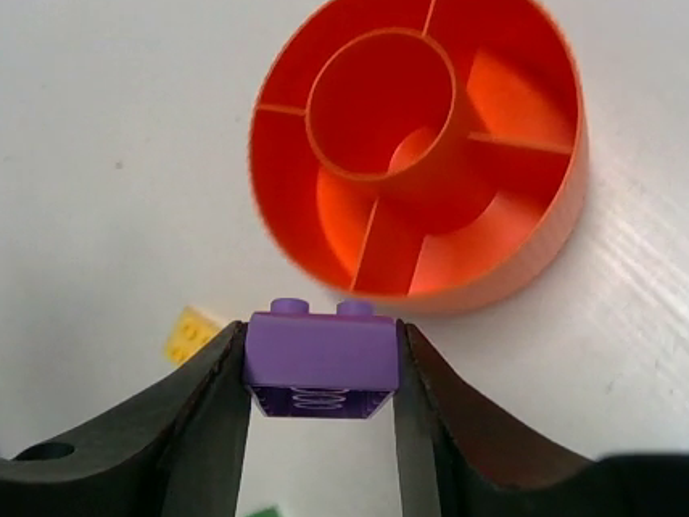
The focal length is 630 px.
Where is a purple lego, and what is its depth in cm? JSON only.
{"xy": [313, 364], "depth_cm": 13.4}
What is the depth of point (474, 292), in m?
0.262
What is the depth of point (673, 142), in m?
0.312
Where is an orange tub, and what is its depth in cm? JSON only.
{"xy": [435, 158], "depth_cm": 24.0}
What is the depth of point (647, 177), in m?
0.314
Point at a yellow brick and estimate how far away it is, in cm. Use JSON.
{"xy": [195, 330], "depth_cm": 38.0}
